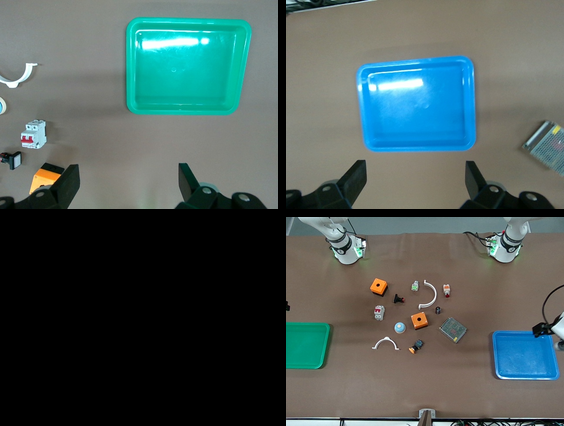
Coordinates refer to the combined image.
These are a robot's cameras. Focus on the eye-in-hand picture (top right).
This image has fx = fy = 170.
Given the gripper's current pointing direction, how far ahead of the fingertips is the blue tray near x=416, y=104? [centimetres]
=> around 34.6 centimetres
